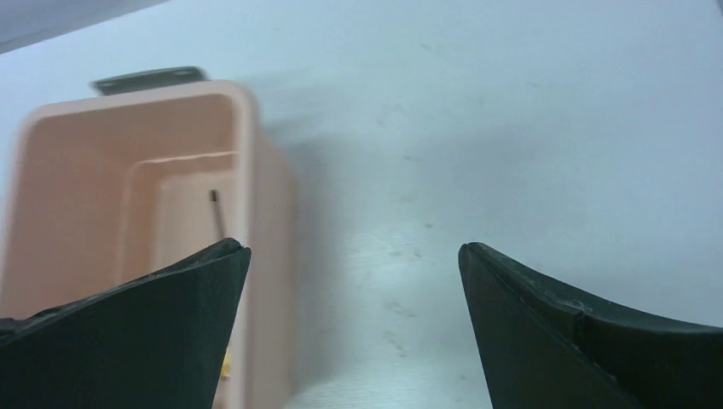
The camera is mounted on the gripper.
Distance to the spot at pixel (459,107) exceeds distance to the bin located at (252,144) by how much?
121 millimetres
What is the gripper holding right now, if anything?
Nothing
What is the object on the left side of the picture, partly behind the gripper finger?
It is a pale pink or peach plastic bin with an open top.
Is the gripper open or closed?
Open
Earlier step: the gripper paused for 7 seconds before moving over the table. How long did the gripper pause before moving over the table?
7 seconds
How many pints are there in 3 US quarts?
6 pints
